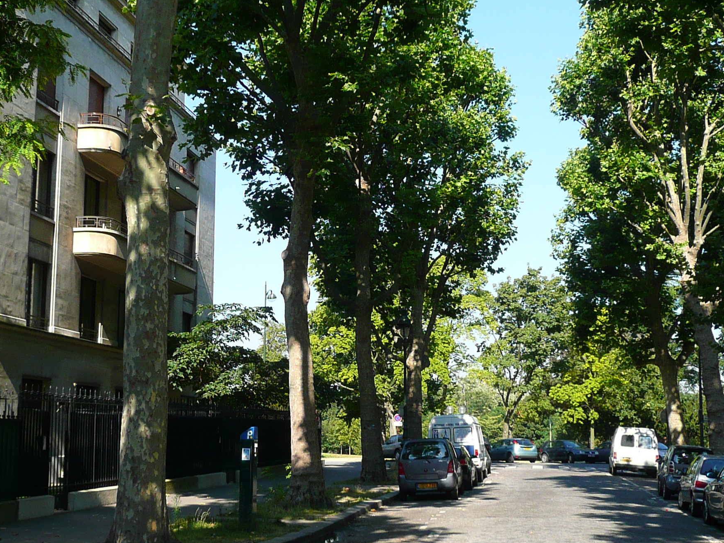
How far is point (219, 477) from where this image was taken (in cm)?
2809

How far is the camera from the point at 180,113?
3367 cm

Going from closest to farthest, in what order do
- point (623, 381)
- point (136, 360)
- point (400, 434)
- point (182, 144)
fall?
point (136, 360), point (182, 144), point (400, 434), point (623, 381)

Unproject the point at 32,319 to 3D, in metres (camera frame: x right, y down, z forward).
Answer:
(-9.23, 1.35, 26.57)

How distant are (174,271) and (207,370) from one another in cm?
417

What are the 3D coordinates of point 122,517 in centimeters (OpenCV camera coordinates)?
(-280, 287, 1118)

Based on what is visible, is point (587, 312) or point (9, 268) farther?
point (587, 312)

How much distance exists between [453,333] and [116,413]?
39.3 meters

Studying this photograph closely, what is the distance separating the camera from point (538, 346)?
66.6 m

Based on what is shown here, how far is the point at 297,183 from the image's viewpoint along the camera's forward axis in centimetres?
1953

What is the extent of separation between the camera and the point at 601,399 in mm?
64968

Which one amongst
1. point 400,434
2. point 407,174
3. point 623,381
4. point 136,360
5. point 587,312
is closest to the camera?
point 136,360

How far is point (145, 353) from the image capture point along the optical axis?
11466 millimetres

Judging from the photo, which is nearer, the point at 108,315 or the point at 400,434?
the point at 108,315

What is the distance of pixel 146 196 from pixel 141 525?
12.8 ft

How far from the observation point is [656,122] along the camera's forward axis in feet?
97.6

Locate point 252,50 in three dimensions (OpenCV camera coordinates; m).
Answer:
(-2.50, -5.03, 21.79)

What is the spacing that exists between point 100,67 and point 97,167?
335cm

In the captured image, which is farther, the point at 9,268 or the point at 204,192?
the point at 204,192

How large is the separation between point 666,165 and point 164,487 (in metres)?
22.6

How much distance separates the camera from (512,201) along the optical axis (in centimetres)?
3358

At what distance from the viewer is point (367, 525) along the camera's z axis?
60.5 feet

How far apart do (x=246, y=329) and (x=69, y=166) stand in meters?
7.72
